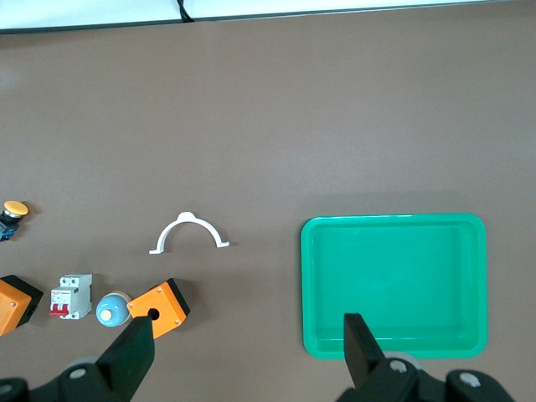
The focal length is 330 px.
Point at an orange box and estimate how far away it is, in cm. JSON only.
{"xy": [162, 303], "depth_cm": 56.4}
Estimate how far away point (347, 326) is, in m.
0.140
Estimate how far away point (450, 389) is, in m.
0.095
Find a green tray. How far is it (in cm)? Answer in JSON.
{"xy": [406, 271], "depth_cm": 61.0}
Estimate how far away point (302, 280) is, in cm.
59.9
